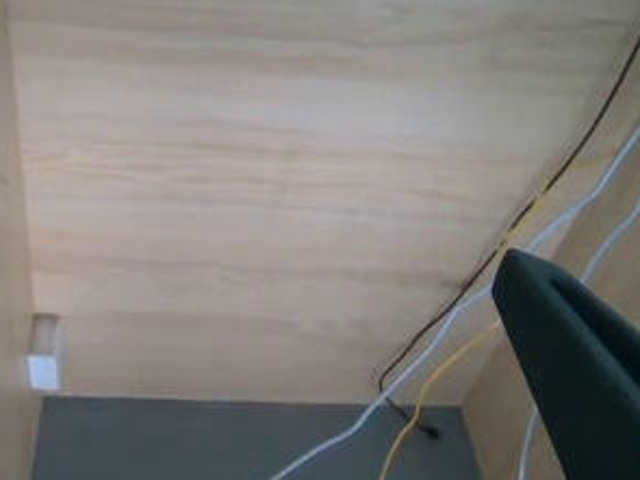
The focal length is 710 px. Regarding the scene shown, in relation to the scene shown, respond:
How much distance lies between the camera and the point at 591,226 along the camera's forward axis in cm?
106.3

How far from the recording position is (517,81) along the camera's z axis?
0.932 metres

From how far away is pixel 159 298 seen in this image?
41.41 inches

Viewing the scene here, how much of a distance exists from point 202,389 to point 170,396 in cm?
5.8

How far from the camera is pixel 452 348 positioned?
1246mm

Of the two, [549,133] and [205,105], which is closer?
[205,105]

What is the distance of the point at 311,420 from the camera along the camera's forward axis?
1.235 m

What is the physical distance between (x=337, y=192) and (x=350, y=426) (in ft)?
1.521

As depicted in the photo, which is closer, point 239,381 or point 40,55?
point 40,55

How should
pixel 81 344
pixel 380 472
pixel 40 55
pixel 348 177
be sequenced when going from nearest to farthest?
pixel 40 55 → pixel 348 177 → pixel 81 344 → pixel 380 472

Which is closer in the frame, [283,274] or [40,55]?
[40,55]

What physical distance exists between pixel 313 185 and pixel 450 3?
267 millimetres

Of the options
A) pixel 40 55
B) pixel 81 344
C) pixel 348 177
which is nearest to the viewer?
pixel 40 55

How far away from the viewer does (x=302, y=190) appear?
38.27 inches

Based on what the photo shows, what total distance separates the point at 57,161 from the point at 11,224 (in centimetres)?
10.7

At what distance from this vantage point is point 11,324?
0.824 metres

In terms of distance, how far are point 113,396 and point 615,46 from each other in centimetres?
87.2

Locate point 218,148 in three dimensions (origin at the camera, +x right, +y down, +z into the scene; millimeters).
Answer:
(-129, -112, 904)

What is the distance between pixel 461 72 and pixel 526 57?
7.3 cm

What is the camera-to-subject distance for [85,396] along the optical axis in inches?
45.89

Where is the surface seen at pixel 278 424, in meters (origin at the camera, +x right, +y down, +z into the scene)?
(-0.071, 0.316, 1.214)

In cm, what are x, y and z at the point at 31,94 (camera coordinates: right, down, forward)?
(-33.2, -16.9, 80.0)

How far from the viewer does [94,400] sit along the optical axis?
1145 mm
